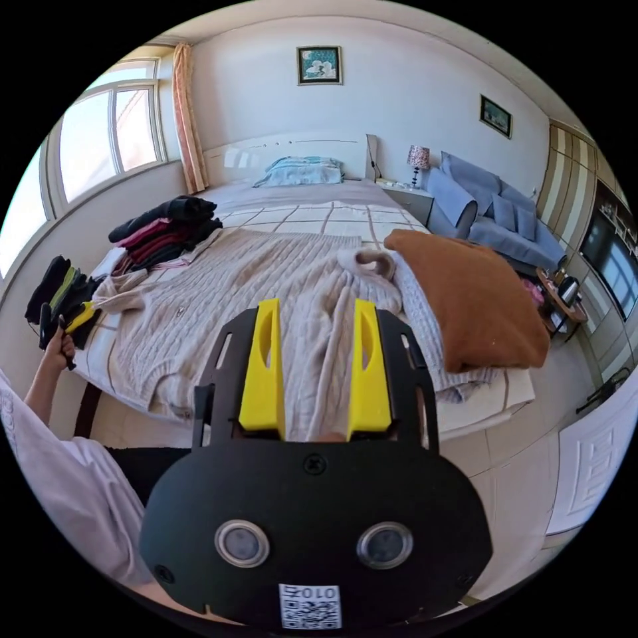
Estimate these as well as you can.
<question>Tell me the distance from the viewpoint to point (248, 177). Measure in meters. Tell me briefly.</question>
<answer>The distance between the lens and point (248, 177) is 1.605 meters.</answer>
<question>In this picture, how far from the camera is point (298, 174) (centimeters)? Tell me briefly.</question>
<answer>The z-distance from the camera to point (298, 174) is 133.1 centimeters.</answer>
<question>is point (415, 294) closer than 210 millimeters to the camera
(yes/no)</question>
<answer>no</answer>
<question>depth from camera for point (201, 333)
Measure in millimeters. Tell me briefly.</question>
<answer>Along the camera's viewing axis, point (201, 333) is 319 millimeters out.</answer>
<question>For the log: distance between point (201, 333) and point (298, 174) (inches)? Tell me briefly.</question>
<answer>The distance separating point (201, 333) and point (298, 174) is roughly 66.5 inches.</answer>
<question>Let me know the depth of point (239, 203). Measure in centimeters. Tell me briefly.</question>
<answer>In this image, the depth of point (239, 203) is roughly 99.7 centimeters.</answer>
